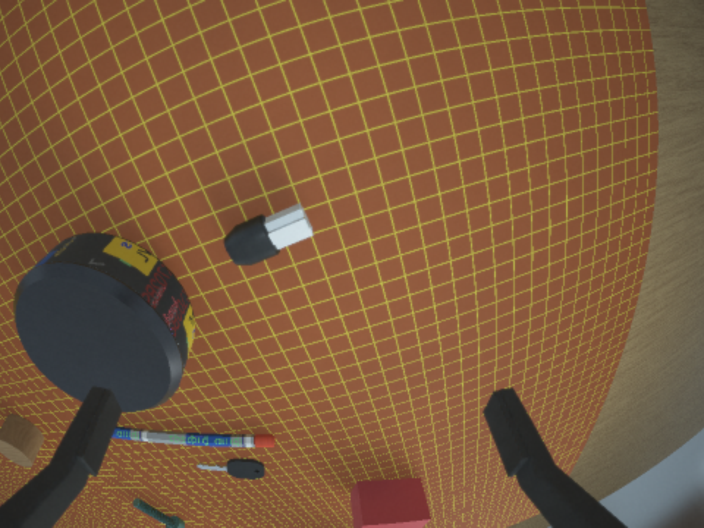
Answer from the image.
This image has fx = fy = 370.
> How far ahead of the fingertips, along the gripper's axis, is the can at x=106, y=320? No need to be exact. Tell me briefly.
About 38 mm, forward only.
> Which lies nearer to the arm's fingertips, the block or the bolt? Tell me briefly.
Closer one's the block.
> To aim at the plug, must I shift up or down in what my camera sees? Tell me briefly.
Camera frame says up.
